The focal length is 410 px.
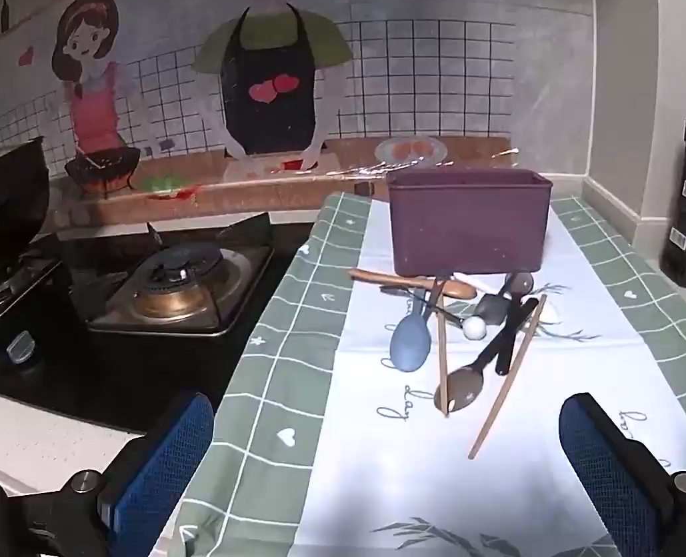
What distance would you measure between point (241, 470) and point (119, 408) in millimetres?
145

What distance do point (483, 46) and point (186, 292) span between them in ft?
1.82

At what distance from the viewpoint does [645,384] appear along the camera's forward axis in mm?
274

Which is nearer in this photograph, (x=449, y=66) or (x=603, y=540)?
(x=603, y=540)

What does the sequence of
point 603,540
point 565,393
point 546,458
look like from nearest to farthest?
point 603,540 < point 546,458 < point 565,393

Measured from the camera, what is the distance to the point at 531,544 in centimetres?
18.4

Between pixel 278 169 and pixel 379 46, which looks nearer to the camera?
pixel 379 46

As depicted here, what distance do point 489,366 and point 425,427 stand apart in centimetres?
8.5

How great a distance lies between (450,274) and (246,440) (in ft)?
0.99

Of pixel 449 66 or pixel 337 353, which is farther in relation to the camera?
pixel 449 66

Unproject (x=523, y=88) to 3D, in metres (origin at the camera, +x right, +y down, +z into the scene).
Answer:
(0.286, -0.309, 0.564)

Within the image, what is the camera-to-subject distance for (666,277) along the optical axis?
16.39 inches

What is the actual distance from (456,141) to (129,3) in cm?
65.4

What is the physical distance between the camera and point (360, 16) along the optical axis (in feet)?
1.79

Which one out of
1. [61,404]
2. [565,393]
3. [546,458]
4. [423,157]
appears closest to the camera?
[546,458]

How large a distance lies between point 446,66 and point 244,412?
56.4 centimetres

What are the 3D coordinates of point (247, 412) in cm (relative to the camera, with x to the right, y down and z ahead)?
(-7.3, 10.0, 29.1)

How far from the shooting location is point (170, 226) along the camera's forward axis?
707 millimetres

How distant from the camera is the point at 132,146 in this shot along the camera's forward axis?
696 mm

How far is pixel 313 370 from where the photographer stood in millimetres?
341

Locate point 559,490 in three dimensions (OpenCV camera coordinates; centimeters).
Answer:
(13.7, 14.1, 21.5)

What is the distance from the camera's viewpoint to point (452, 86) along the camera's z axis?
22.96 inches

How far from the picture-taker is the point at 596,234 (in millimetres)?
498
